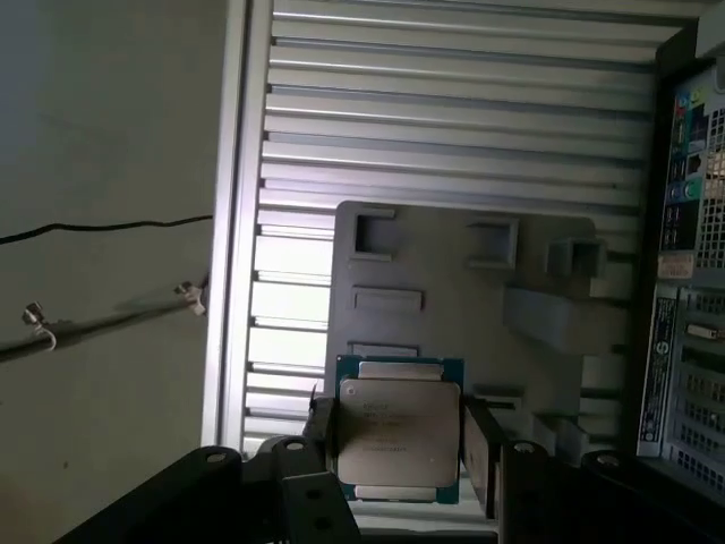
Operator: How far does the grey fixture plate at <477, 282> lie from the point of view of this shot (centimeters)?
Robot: About 37.5 centimeters
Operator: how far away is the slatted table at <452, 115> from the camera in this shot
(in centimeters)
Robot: About 37.6 centimeters
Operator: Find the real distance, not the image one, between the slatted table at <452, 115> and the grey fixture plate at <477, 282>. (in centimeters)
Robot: About 14.3 centimeters
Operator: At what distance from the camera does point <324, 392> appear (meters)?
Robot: About 0.383 meters
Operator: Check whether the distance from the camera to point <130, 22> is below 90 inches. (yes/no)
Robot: Yes
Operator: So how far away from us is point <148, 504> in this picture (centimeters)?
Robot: About 8.6 centimeters
